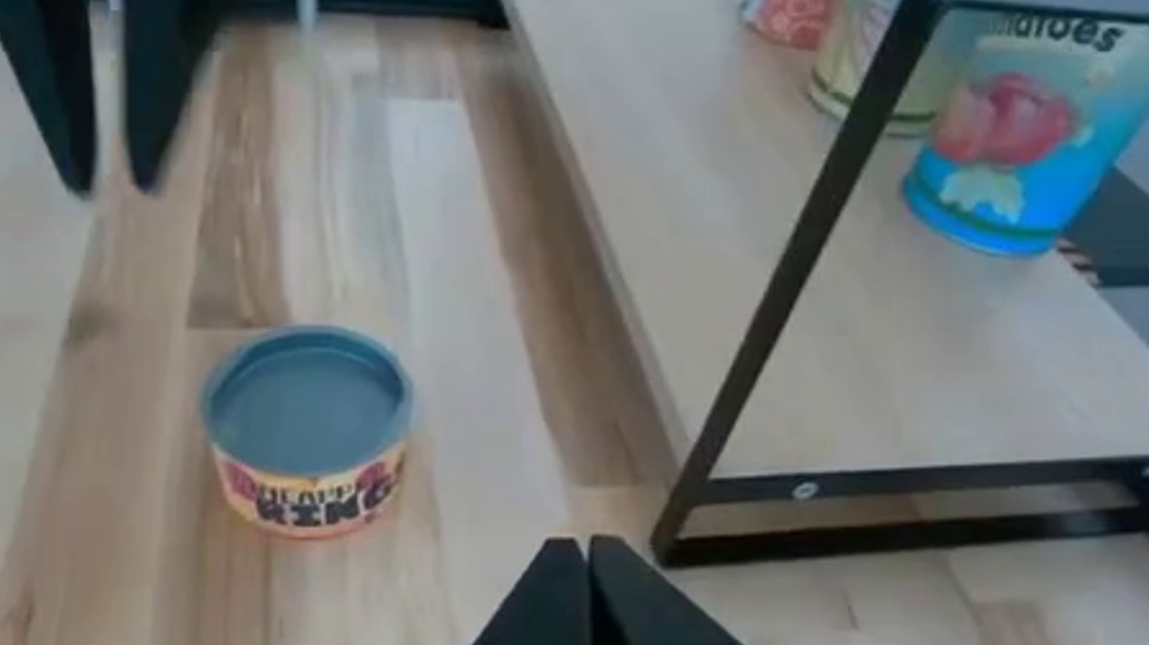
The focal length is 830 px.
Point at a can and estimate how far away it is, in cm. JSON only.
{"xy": [307, 394], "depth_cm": 26.0}
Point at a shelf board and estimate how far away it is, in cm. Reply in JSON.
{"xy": [957, 358], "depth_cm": 29.2}
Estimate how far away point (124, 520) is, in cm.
26.1
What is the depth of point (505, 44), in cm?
51.3
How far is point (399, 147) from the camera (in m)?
0.423
